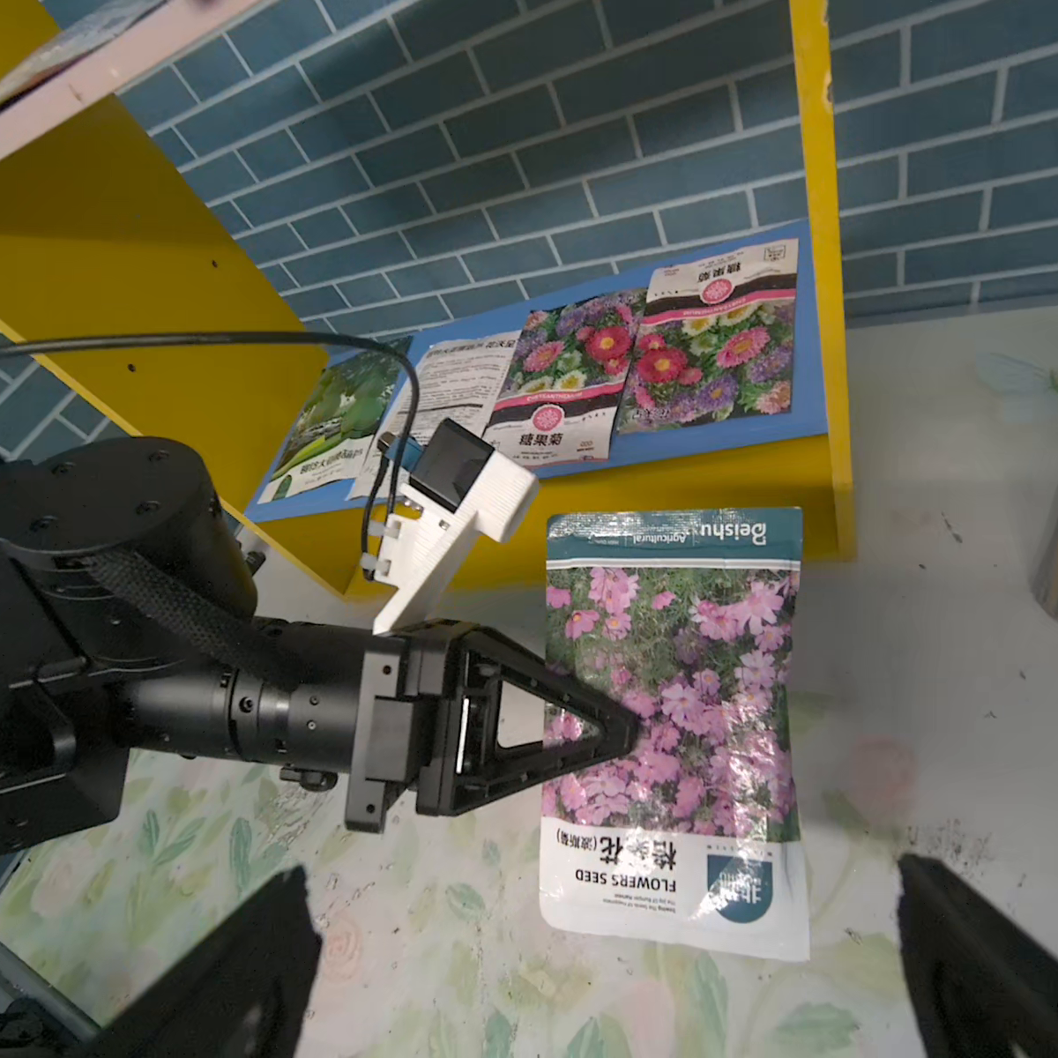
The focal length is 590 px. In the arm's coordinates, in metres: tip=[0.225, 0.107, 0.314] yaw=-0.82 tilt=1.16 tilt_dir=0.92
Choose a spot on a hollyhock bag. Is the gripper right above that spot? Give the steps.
Hollyhock bag: pixel (672, 853)
Where the gripper would land: (797, 1001)
Error right in the image ≈ -0.025 m
Error up in the image ≈ 0.038 m
Image right, in the arm's axes = (cos(yaw), sin(yaw)) = (cos(-0.82), sin(-0.82)) = (0.682, -0.731)
Image up, in the arm's axes = (-sin(yaw), cos(yaw)) = (0.731, 0.682)
Move = error right × image right + error up × image up = -0.025 × (0.682, -0.731) + 0.038 × (0.731, 0.682) = (0.011, 0.044) m
New position = tip + move = (0.225, 0.107) + (0.011, 0.044) = (0.236, 0.151) m
Distance to move = √(0.011² + 0.044²) = 0.045 m
Lined up (within 0.02 m)? 0.045 ≥ 0.02, so no
